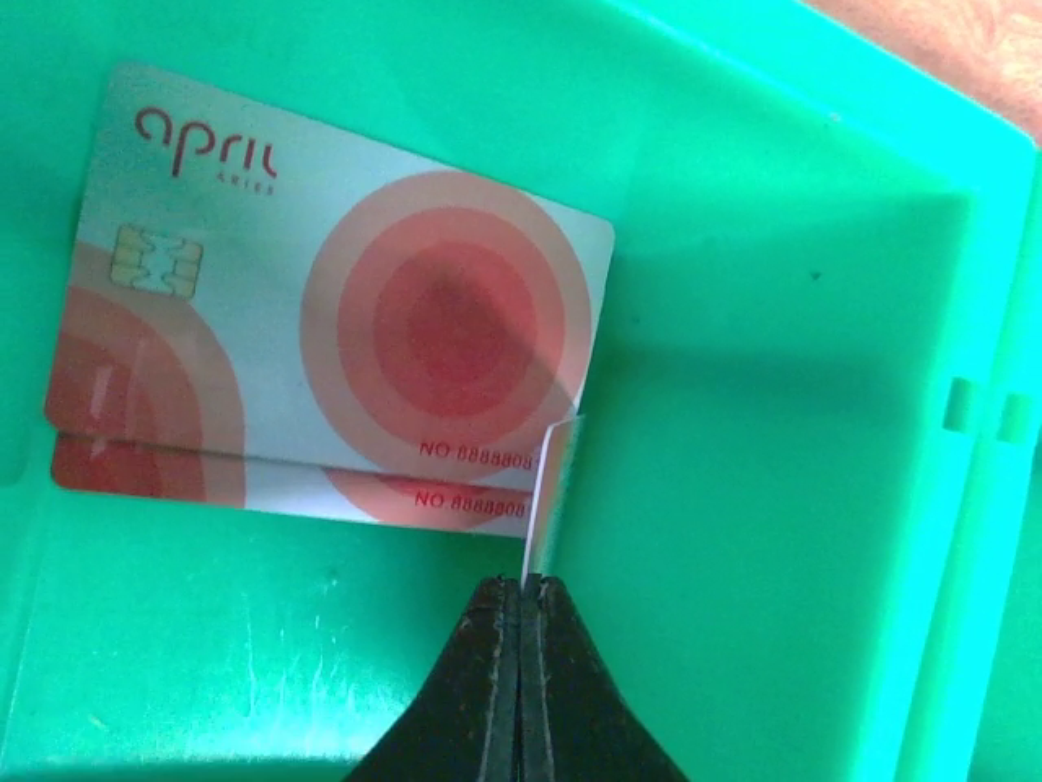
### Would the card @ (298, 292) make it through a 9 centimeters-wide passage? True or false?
True

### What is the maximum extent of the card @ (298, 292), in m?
0.084 meters

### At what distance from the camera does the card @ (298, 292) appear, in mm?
101 millimeters

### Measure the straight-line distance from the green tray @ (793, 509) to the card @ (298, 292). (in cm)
8.2 centimeters

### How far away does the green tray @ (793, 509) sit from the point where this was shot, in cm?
9.1 centimeters

